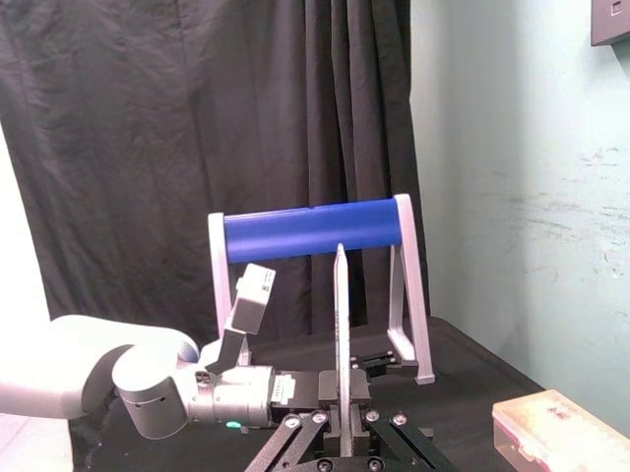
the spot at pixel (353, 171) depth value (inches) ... 39.6
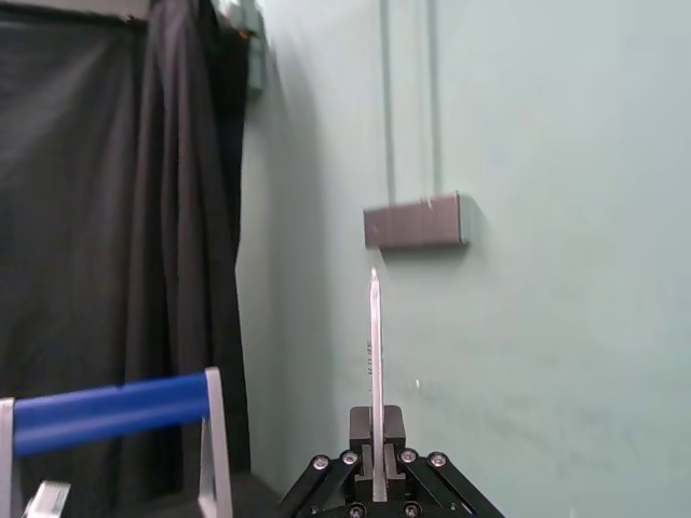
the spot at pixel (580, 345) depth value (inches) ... 24.6
